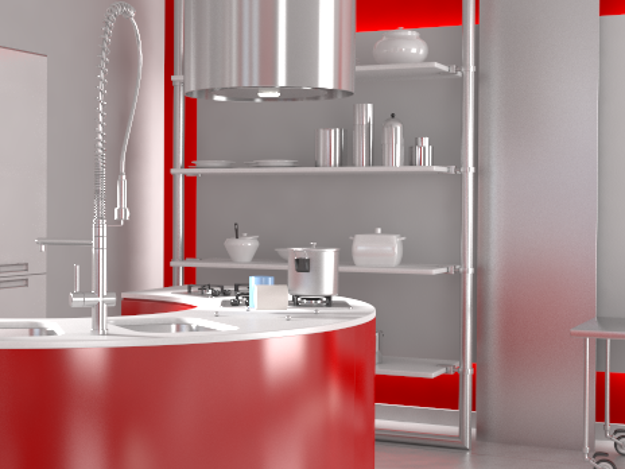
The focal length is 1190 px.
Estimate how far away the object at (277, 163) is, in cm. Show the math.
Edges: (253, 162), (297, 162)
Actual span ≈ 23.5 cm
Span in the image = 297 − 253 = 44 px
Depth = focal length × actual span / span in the image = 1190 × 23.5 / 44 = 635.6 cm
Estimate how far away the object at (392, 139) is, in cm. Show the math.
Edges: (393, 112), (393, 166)
Actual span ≈ 27.6 cm
Span in the image = 166 − 112 = 54 px
Depth = focal length × actual span / span in the image = 1190 × 27.6 / 54 = 608.2 cm
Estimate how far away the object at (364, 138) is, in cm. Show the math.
Edges: (363, 102), (362, 166)
Actual span ≈ 33.1 cm
Span in the image = √((363 − 362)² + (166 − 102)²) = 64 px
Depth = focal length × actual span / span in the image = 1190 × 33.1 / 64 = 615.5 cm
